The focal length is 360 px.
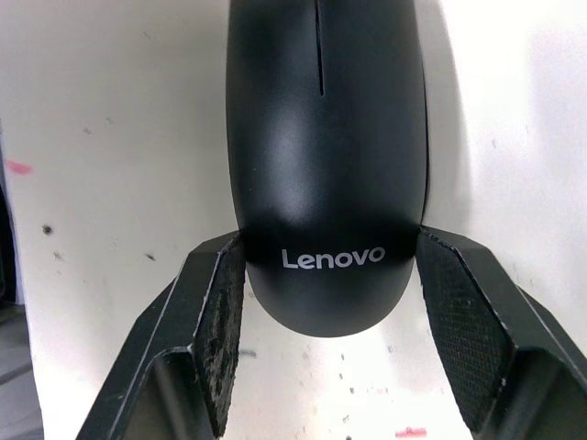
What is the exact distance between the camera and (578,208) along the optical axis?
0.12 meters

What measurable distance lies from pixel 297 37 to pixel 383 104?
0.03 meters

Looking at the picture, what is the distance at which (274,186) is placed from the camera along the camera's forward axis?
3.44 inches

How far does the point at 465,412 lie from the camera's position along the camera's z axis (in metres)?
0.07

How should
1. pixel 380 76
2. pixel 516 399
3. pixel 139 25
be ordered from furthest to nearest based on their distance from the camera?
1. pixel 139 25
2. pixel 380 76
3. pixel 516 399

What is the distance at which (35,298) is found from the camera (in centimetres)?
12.7

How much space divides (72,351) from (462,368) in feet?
0.42

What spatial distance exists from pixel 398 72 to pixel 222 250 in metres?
0.06

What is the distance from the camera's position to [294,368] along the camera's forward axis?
125 millimetres

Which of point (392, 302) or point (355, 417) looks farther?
point (355, 417)

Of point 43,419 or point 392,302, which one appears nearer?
point 392,302

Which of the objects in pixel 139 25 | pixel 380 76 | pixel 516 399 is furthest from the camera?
pixel 139 25

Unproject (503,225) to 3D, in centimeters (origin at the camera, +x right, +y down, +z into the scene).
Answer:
(6.9, 0.2, 11.6)

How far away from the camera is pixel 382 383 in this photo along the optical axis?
12.4 cm

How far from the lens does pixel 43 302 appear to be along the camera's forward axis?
0.415 ft

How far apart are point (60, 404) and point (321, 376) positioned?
95mm

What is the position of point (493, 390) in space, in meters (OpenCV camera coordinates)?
(0.034, 0.029, 0.060)

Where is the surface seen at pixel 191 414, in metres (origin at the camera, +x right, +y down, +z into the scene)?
(-0.018, 0.034, 0.062)

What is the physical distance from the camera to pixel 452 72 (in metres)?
0.11

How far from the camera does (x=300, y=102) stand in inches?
3.30

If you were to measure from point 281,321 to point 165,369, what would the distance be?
1.87 inches

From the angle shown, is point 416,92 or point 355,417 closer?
point 416,92

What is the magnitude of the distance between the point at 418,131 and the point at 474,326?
0.05m
